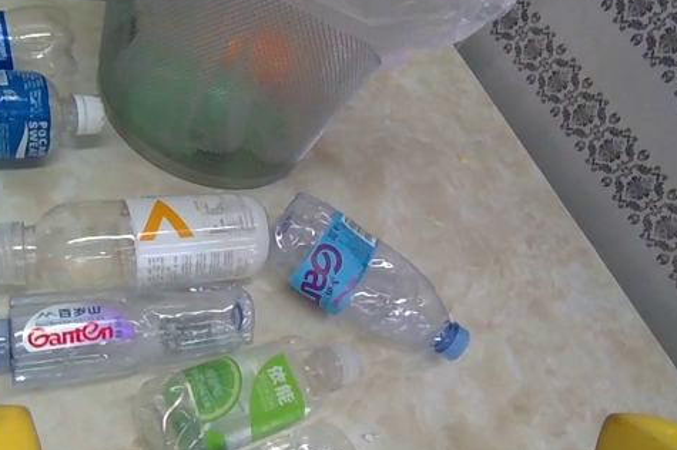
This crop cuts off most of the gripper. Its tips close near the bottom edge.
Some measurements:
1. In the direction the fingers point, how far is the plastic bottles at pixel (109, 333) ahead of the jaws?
0.211 metres
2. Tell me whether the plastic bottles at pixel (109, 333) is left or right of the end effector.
Left
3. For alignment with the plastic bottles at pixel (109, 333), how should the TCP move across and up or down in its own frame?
Left by 0.127 metres and down by 0.133 metres
